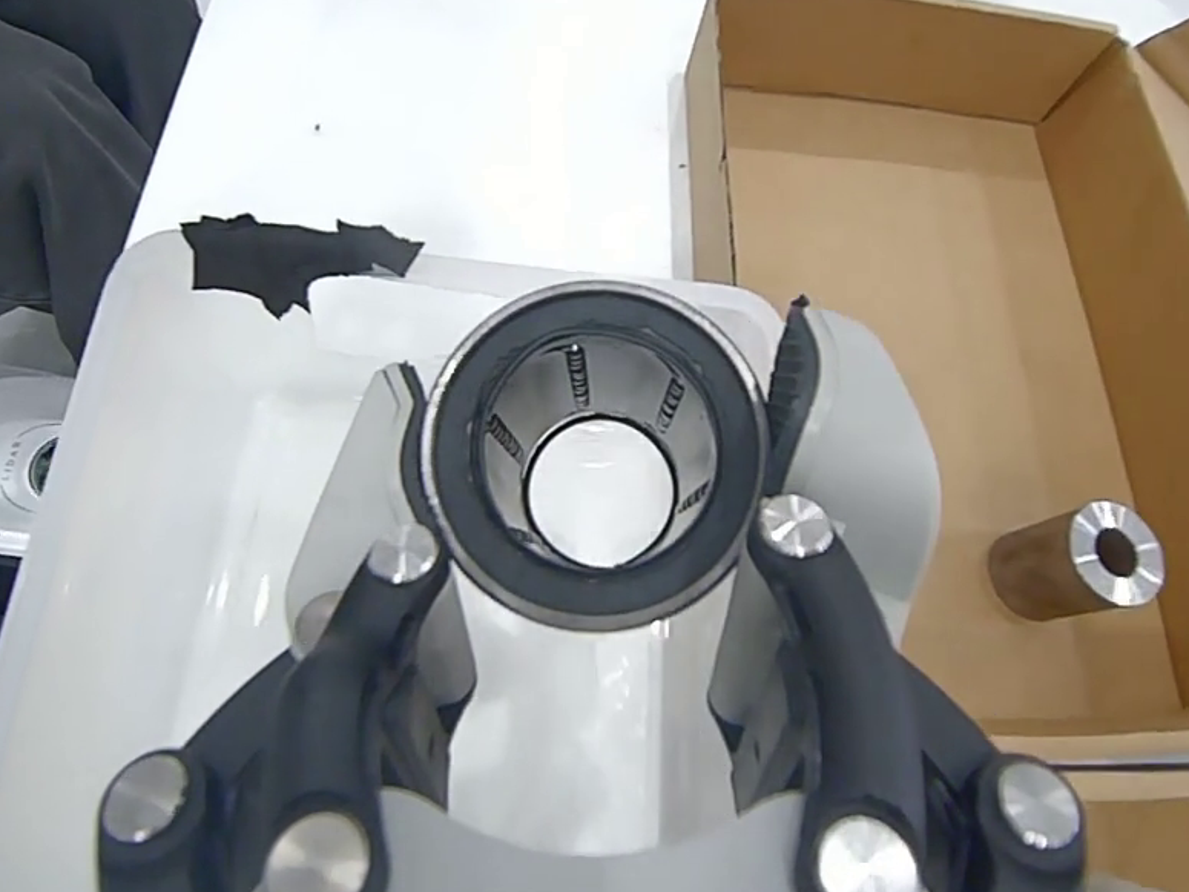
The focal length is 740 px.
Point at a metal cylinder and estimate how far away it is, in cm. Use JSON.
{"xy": [1083, 562], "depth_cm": 25.9}
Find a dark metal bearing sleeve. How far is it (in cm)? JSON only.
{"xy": [654, 336], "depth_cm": 11.2}
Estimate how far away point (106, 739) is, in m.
0.227
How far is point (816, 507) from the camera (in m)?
0.092
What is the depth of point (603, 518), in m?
0.295
